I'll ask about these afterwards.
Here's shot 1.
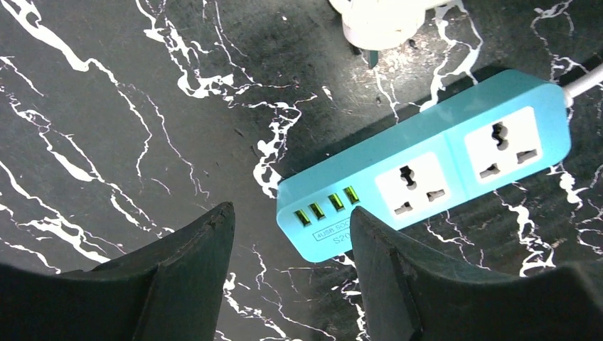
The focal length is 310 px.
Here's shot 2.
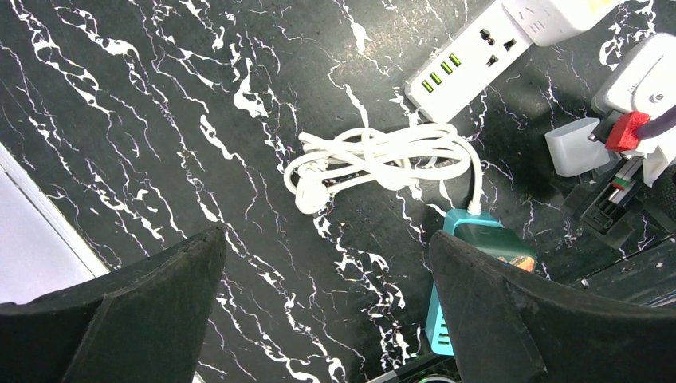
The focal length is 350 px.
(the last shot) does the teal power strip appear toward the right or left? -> right
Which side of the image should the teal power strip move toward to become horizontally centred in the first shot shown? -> left
